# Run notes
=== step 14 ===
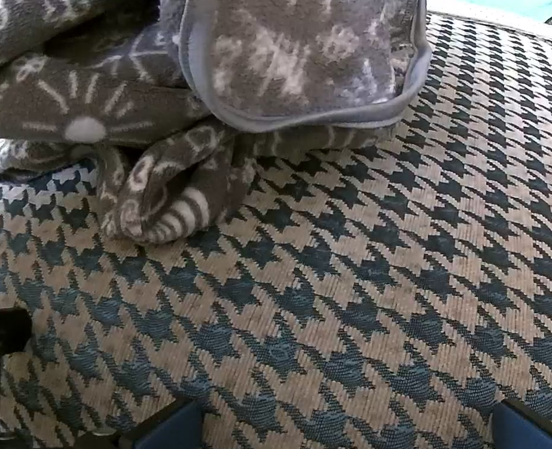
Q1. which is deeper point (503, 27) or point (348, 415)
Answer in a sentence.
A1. Point (503, 27) lies farther out.

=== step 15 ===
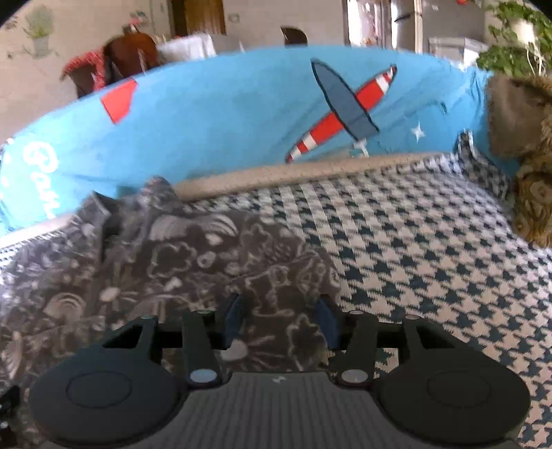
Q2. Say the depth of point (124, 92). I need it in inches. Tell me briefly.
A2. Depth: 10.1 inches.

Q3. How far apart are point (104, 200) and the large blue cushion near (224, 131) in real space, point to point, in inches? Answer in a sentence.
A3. I'd say 6.8 inches.

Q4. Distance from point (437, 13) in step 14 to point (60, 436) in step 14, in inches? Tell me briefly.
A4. Best guess: 18.8 inches.

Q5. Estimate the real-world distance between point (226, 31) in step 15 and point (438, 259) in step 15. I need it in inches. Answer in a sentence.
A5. I'd say 159.2 inches.

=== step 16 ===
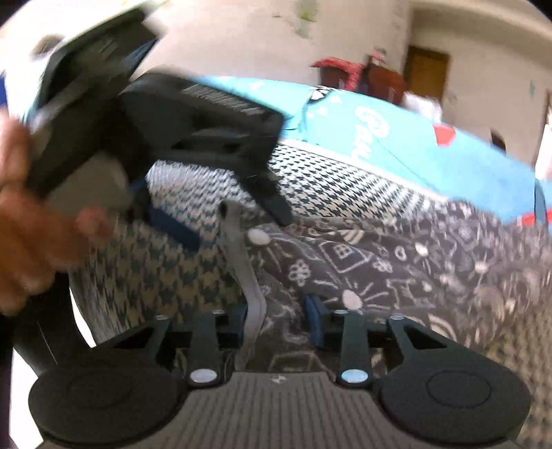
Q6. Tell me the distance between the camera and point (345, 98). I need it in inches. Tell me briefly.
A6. Depth: 21.5 inches.

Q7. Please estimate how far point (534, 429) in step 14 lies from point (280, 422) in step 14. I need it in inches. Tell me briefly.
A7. Around 2.9 inches.

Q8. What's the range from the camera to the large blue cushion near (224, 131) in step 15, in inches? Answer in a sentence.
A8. The depth is 11.6 inches.

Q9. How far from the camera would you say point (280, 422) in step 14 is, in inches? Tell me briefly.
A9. Looks like 4.9 inches.

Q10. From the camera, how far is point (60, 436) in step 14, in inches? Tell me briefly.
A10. Around 5.0 inches.

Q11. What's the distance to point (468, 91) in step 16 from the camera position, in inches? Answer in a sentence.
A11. It's roughly 102.2 inches from the lens.

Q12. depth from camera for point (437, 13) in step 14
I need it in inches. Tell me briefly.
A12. Looks like 16.4 inches.

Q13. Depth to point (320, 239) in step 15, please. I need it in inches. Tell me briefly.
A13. 8.7 inches, roughly.

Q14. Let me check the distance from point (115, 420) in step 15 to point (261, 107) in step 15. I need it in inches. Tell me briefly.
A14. Best guess: 12.7 inches.

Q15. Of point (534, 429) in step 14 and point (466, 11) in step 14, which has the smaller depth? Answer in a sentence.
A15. It's point (534, 429) in step 14.

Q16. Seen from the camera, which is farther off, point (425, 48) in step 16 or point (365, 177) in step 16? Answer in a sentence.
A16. Point (425, 48) in step 16 is further away.

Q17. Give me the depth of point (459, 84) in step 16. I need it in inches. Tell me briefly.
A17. 105.7 inches from the camera.

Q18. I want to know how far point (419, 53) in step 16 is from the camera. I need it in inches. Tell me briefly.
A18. Maybe 115.0 inches.

